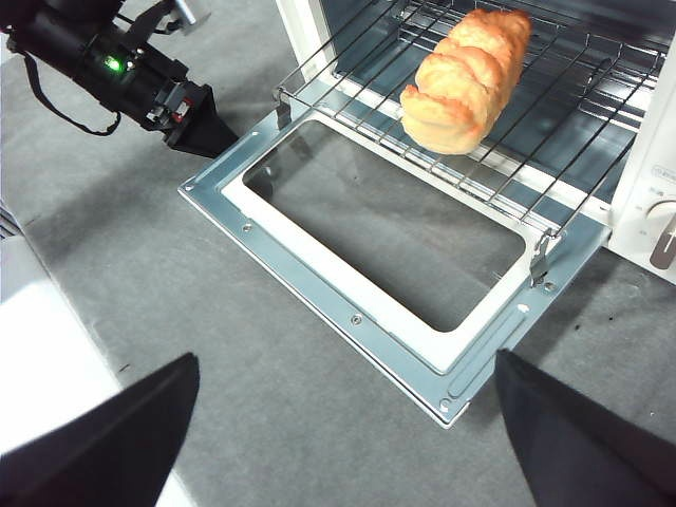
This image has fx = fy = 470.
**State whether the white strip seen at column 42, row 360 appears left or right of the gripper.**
left

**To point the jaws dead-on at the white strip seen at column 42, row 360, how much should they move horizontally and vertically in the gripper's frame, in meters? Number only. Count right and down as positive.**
[-0.249, 0.153]

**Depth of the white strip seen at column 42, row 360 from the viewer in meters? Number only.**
0.392

